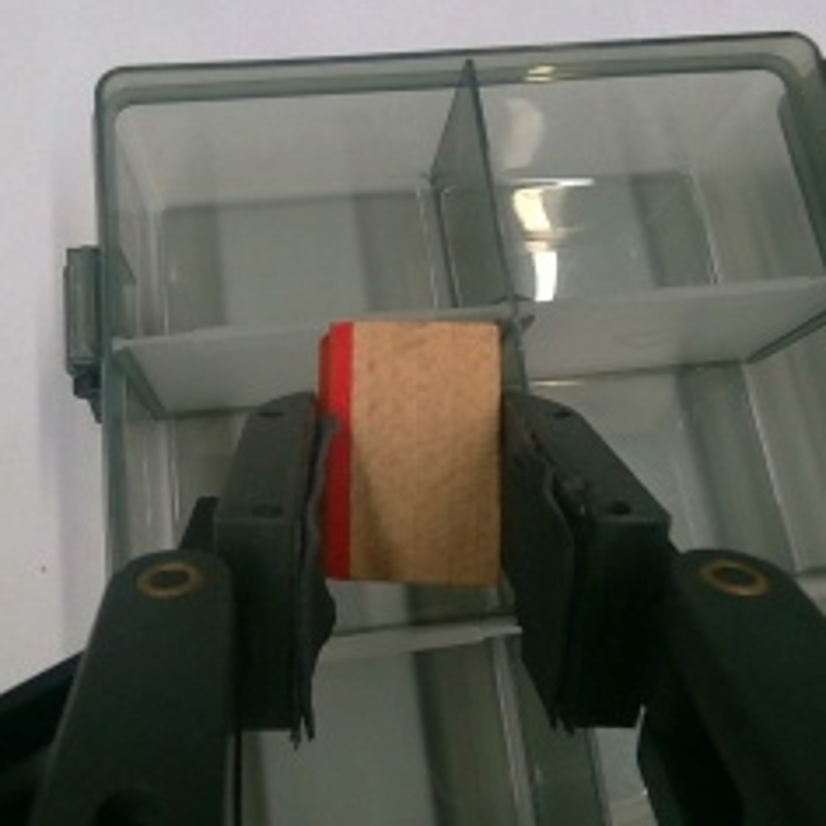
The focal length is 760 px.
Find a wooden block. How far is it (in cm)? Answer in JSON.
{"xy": [411, 372], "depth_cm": 8.8}
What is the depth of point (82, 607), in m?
0.145
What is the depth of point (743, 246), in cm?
17.1
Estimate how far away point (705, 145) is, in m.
0.163
